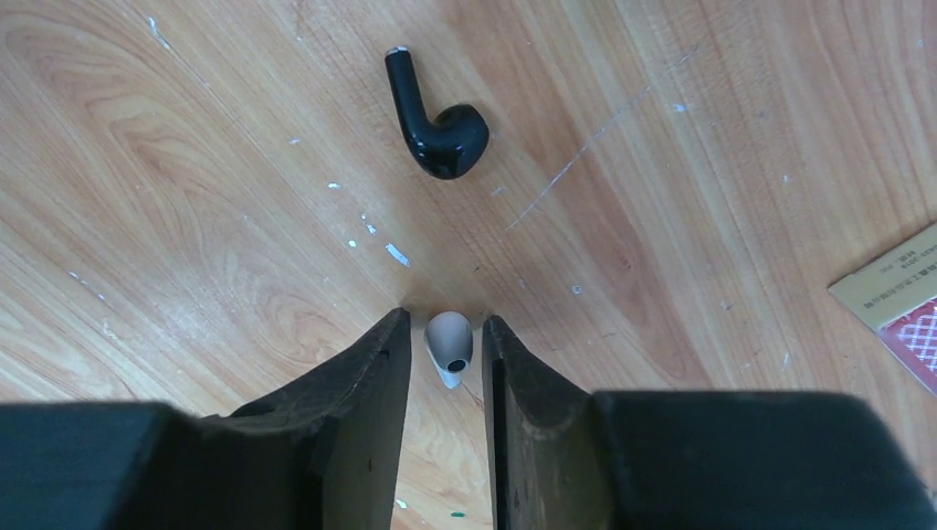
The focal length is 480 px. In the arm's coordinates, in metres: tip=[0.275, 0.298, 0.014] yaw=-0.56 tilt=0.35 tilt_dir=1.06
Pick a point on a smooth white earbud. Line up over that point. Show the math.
Smooth white earbud: at (446, 336)
Spot straight below the gripper: (444, 319)
Error right in the picture ≈ 0.001 m
Error up in the picture ≈ -0.003 m
Picture right, in the arm's axes = (cos(yaw), sin(yaw)) = (cos(-0.56), sin(-0.56)) = (0.847, -0.531)
Picture up, in the arm's axes = (-sin(yaw), cos(yaw)) = (0.531, 0.847)
Move = error right × picture right + error up × picture up = 0.001 × (0.847, -0.531) + (-0.003) × (0.531, 0.847) = (-0.001, -0.003) m
New position = tip + move = (0.275, 0.298) + (-0.001, -0.003) = (0.274, 0.295) m
Distance to move = √((-0.001)² + (-0.003)²) = 0.003 m
Already lined up (within 0.02 m)? 0.003 < 0.02, so yes
